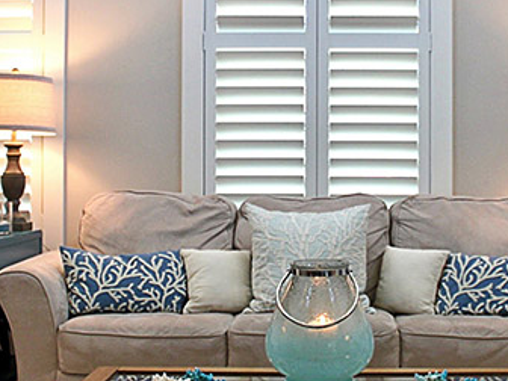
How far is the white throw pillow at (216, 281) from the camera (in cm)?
357.6
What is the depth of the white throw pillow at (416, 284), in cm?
357.4
